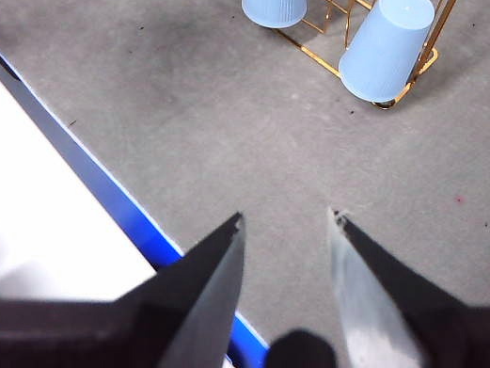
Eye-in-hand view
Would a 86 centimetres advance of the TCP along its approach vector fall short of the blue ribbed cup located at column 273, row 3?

No

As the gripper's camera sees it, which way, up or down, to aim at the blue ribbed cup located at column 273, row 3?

The answer is up.

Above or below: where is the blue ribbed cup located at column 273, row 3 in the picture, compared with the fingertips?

In the picture, the blue ribbed cup located at column 273, row 3 is above the fingertips.

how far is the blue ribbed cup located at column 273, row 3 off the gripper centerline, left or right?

About 2.4 centimetres to the left, I think.

